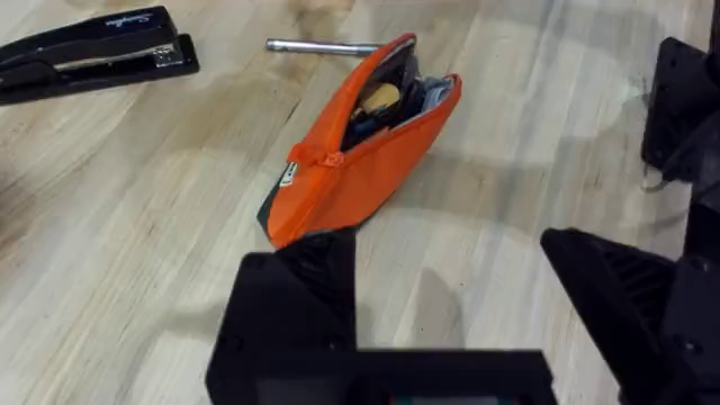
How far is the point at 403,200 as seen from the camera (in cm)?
41.4

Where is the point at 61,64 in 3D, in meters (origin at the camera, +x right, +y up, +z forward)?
(-0.265, 0.127, 0.367)

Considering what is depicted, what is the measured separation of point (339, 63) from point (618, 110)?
0.343 meters

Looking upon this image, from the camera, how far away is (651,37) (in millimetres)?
548

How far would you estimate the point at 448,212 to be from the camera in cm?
41.8

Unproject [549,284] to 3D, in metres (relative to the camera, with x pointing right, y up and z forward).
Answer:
(0.194, -0.078, 0.412)

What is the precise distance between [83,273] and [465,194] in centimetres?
35.9

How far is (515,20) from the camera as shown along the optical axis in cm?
51.6

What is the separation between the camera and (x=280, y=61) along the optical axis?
44.0cm

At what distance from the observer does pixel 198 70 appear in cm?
41.9

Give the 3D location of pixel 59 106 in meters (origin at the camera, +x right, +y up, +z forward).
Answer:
(-0.280, 0.094, 0.385)

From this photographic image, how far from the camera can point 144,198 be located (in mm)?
372

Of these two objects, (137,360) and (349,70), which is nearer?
(137,360)

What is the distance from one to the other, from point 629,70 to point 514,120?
0.192 metres

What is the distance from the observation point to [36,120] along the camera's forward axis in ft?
1.239

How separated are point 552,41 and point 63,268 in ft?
1.913

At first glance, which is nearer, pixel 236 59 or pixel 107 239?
pixel 107 239

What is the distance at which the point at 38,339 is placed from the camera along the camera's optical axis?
1.062 ft

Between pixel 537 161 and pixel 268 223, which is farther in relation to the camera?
pixel 537 161

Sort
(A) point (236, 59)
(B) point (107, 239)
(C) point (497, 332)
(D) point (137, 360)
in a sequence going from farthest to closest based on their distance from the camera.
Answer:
(A) point (236, 59)
(C) point (497, 332)
(B) point (107, 239)
(D) point (137, 360)

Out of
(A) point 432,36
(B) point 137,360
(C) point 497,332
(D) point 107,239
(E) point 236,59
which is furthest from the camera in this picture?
(A) point 432,36

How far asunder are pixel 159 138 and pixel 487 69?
1.211 feet

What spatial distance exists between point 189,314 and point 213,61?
25.6cm
